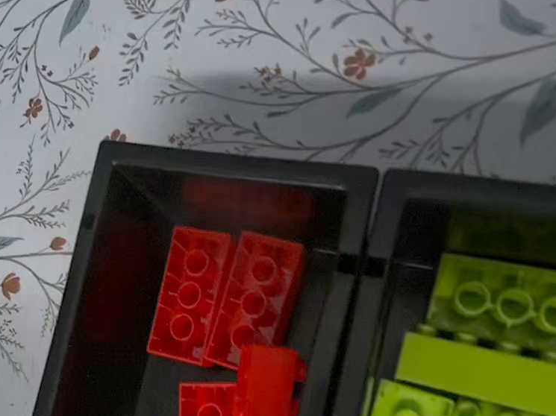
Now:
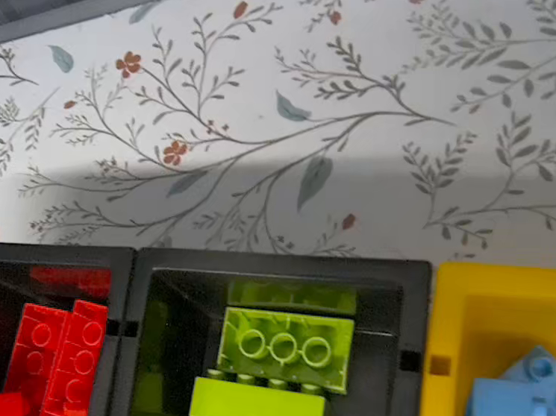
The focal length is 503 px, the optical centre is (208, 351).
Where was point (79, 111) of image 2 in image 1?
[234, 5]
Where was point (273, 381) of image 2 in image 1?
[504, 344]
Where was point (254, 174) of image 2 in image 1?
[463, 96]
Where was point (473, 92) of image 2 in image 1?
out of view
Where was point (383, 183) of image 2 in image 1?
out of view
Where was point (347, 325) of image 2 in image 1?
out of view
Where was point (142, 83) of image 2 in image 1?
out of view
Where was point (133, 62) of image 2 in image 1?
out of view
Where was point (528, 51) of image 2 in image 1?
out of view
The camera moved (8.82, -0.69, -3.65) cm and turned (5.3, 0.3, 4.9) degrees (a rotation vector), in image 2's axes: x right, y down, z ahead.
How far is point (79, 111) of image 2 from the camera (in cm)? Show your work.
In image 1: (234, 5)
Lens distortion: small, but non-square pixels can throw off triangulation
Estimated depth: about 34.8 cm
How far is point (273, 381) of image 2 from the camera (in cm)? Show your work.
In image 1: (504, 344)
Lens distortion: small
Without the rotation = (504, 344) rotated by (-5.3, -0.3, -4.9) degrees = (501, 365)
Disparity in x = 501 - 273 = 228 px
Pixels from centre = 501 - 208 = 293 px
Depth = (focal length * move right - pixels from centre * move ahead) / disparity = (503 * 8.82 - 293 * (-3.65)) / 228 = (4436.46 - (-1069.45)) / 228 = 5505.91 / 228 = 24.1 cm
